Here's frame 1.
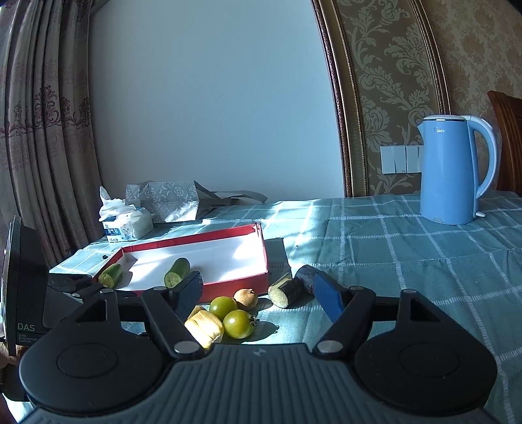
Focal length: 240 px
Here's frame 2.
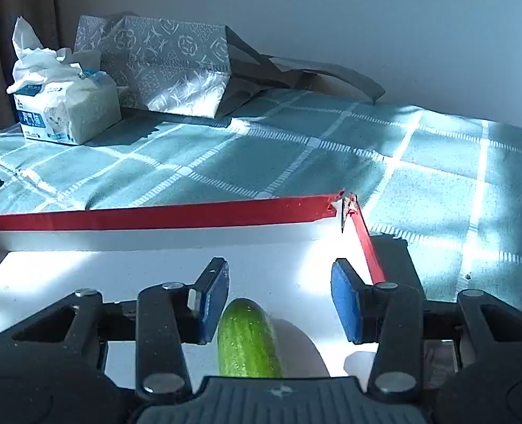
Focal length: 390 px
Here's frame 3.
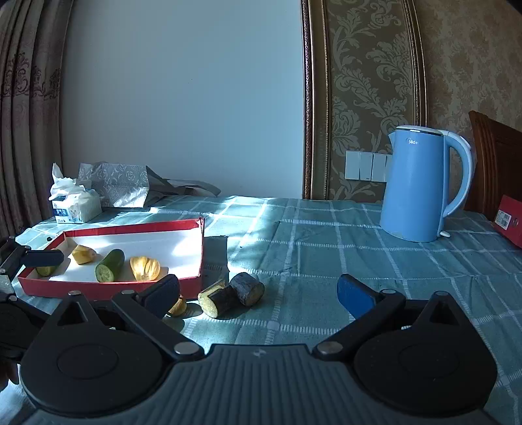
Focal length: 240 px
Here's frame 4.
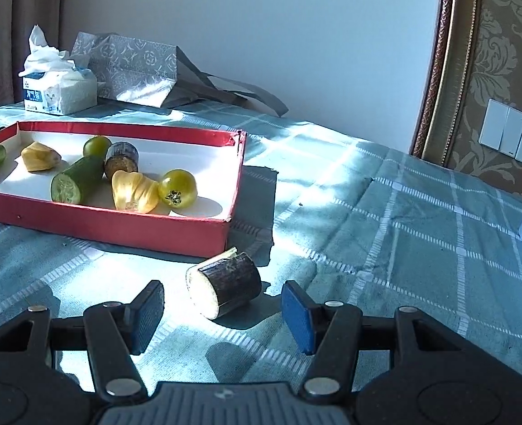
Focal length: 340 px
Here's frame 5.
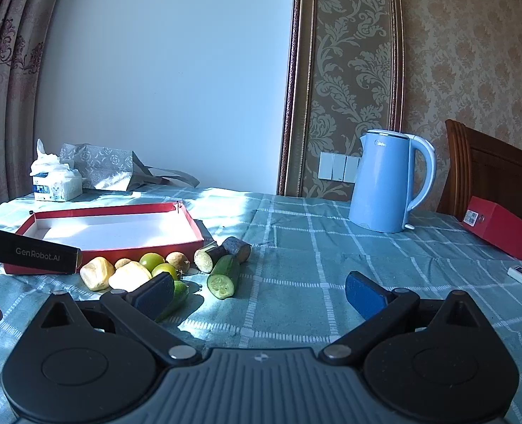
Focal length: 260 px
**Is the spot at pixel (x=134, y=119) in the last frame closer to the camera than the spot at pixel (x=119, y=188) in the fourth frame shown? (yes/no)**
no

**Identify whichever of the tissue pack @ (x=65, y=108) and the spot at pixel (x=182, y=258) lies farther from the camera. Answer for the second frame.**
the tissue pack @ (x=65, y=108)

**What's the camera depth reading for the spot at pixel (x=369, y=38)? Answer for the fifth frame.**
724 mm

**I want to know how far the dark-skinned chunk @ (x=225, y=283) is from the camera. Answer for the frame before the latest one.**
187 mm

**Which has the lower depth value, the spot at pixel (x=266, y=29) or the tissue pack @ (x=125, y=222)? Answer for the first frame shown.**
the tissue pack @ (x=125, y=222)

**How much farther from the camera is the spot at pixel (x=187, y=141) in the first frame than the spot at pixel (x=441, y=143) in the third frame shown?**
606 mm

